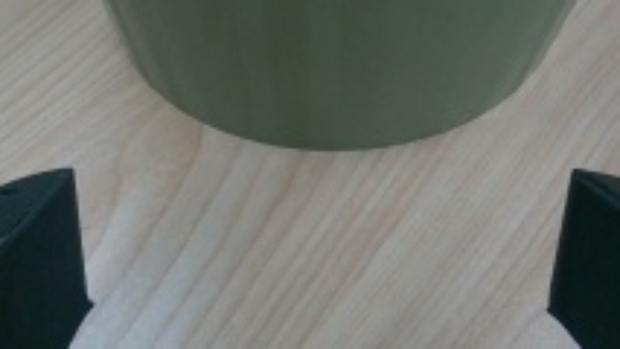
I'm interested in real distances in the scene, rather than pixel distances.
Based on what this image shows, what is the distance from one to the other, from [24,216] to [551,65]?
0.603 ft

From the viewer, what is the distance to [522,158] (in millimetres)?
194

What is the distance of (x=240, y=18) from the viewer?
0.509ft

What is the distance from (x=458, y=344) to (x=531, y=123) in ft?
0.255

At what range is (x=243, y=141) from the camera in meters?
0.199

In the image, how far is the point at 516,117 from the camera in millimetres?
203

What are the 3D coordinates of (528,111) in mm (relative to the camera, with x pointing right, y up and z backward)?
(69, 20, -204)

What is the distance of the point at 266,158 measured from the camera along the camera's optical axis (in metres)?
0.195

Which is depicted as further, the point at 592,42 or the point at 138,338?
the point at 592,42

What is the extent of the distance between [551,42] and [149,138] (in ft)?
0.439

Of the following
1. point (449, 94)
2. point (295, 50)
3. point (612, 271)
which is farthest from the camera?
point (449, 94)

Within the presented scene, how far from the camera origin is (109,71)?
0.217 meters

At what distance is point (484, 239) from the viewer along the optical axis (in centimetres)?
17.8

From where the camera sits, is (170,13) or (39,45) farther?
(39,45)

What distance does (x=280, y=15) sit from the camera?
151mm

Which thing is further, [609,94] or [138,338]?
[609,94]

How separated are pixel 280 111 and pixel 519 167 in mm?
73

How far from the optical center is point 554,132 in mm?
199

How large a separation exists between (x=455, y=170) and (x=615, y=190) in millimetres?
99

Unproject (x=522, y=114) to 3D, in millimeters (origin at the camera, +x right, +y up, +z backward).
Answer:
(66, 19, -204)

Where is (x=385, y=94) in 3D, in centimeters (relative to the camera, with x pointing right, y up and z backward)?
(2.0, 2.2, -17.5)

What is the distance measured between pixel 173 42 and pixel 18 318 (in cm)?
11.2

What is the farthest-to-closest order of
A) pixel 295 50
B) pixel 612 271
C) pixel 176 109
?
pixel 176 109 → pixel 295 50 → pixel 612 271
